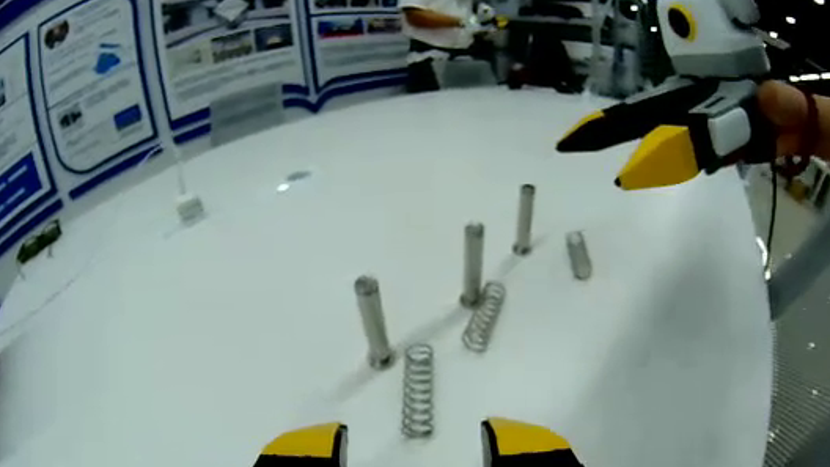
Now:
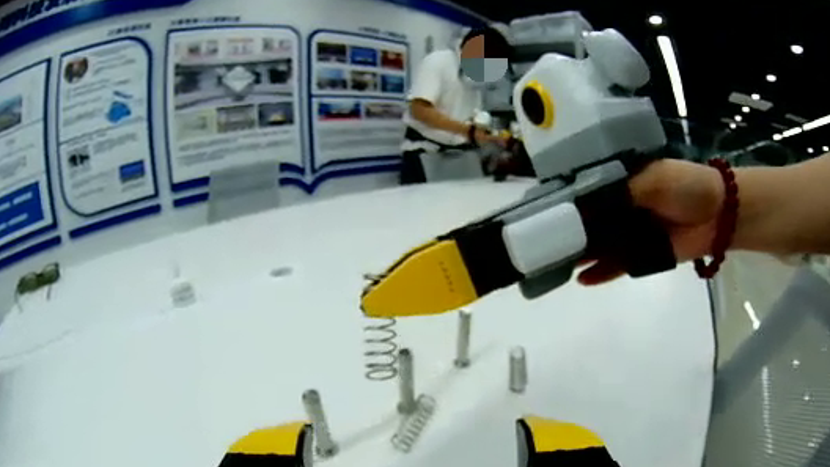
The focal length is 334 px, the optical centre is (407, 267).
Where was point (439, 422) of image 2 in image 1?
[509, 313]
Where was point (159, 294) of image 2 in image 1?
[166, 216]
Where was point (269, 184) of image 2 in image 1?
[273, 106]
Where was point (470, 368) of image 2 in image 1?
[531, 255]
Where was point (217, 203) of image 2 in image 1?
[220, 130]
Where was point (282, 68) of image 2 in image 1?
out of view
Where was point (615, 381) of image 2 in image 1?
[676, 275]
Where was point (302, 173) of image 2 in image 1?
[306, 93]
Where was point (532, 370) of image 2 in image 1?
[593, 256]
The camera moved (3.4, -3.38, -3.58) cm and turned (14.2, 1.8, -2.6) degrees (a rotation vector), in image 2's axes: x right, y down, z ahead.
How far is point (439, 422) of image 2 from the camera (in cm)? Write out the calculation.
Match in image 1: (509, 313)
Lens distortion: too large to triangulate
Depth: about 24.1 cm
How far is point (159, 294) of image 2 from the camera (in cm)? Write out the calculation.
Match in image 1: (166, 216)
Lens distortion: too large to triangulate
Depth: about 45.3 cm
